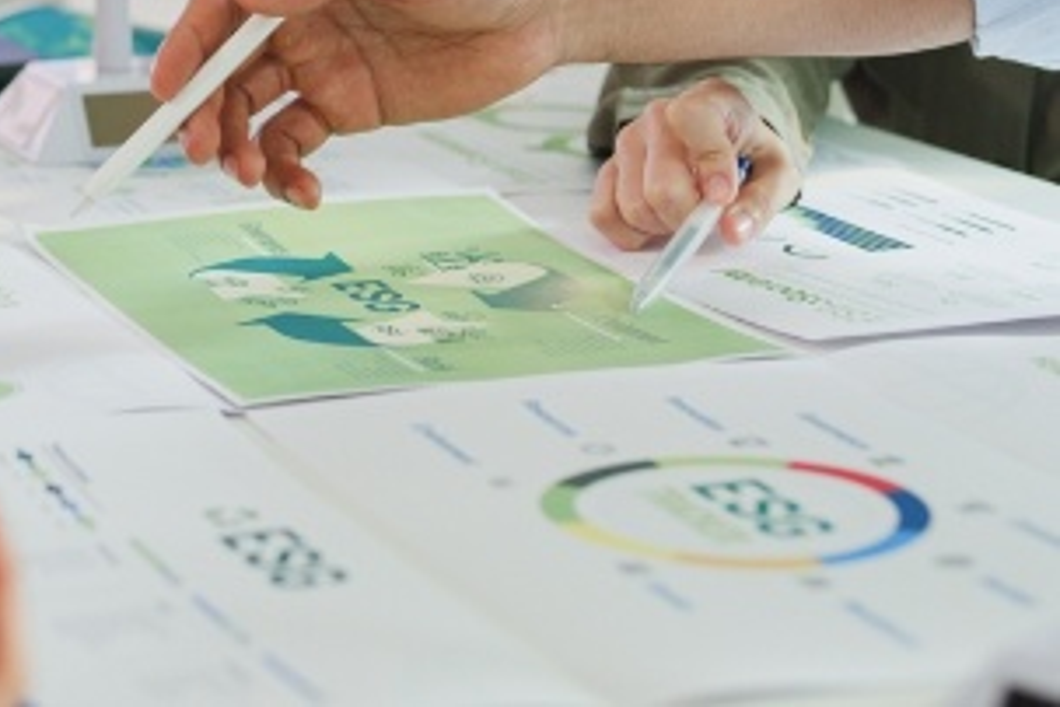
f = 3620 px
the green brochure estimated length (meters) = 0.27
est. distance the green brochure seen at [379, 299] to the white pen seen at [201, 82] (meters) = 0.11
